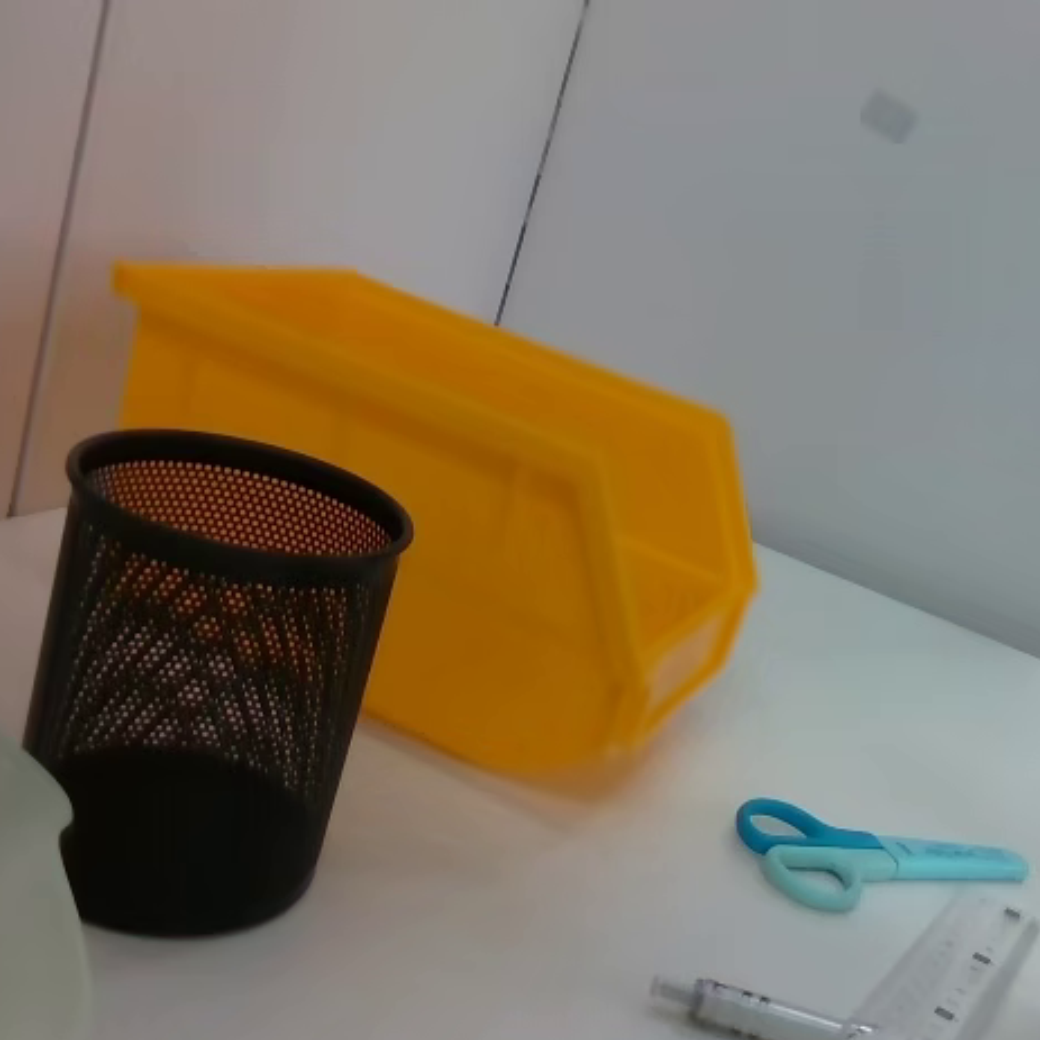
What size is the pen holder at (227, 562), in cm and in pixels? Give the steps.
Physical size ≈ 12.6 cm
Edge pixels: (172, 933), (248, 442)
Size in pixels = √((248 - 172)² + (933 - 442)²) = 497 px
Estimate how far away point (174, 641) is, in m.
0.309
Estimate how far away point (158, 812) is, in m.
0.321
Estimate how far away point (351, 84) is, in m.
0.626
